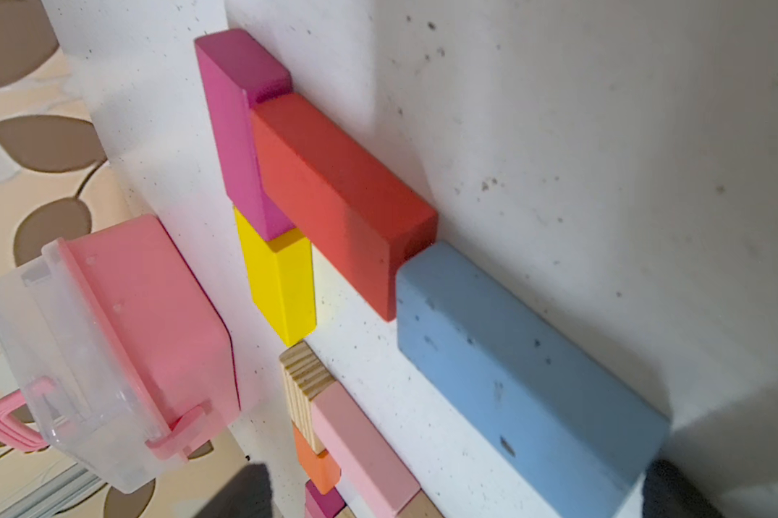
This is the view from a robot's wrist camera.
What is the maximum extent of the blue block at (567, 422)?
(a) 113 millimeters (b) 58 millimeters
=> (b)
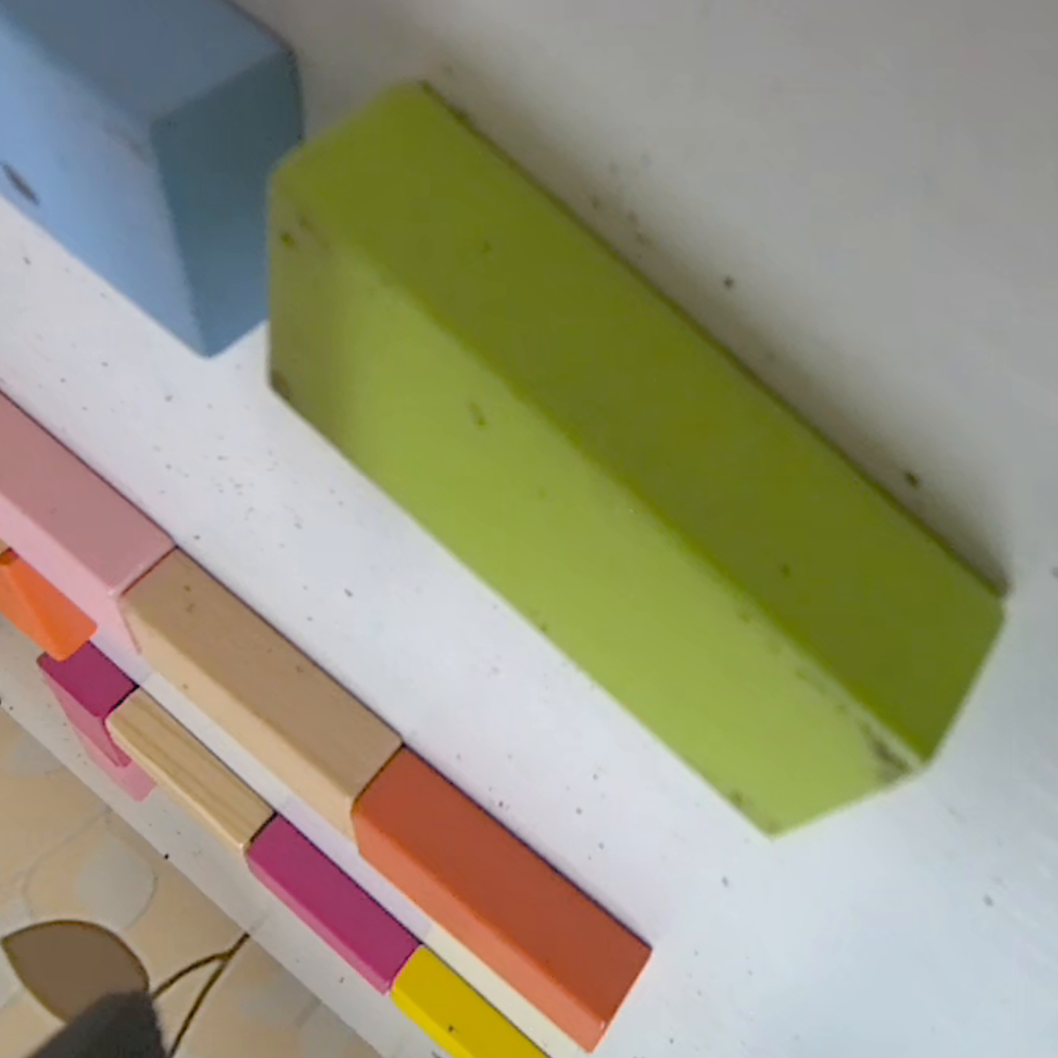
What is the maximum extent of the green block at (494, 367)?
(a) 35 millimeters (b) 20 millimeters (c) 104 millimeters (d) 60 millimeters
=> (d)
